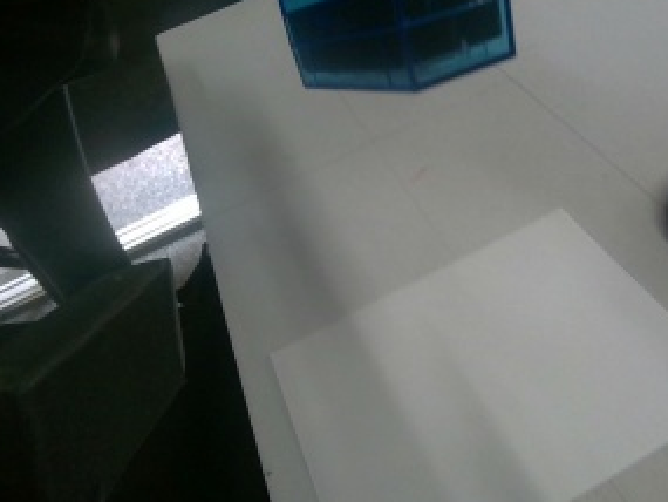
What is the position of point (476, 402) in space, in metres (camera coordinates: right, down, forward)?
(0.053, 0.056, 0.186)

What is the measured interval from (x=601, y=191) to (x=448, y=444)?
135 mm

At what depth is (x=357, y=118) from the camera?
0.310 m

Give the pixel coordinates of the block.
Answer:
[397, 24]

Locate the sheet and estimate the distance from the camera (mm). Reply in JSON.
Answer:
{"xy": [484, 362], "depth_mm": 194}

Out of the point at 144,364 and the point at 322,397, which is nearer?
the point at 144,364

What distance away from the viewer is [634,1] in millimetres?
304

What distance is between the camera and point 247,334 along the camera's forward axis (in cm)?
23.8

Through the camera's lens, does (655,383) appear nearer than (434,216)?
Yes

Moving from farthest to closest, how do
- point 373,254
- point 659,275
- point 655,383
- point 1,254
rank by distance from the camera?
point 1,254
point 373,254
point 659,275
point 655,383

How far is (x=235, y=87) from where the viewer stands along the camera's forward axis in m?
0.370

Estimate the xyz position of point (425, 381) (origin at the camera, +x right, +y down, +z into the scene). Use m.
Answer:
(0.036, 0.051, 0.197)

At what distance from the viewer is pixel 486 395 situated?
18.6cm

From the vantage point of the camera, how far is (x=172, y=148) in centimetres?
146.6

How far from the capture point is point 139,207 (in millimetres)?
1363

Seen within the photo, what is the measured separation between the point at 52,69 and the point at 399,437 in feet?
0.785

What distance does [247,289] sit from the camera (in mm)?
254

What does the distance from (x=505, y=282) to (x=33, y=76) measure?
248 mm

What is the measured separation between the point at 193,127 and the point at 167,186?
108.0 centimetres
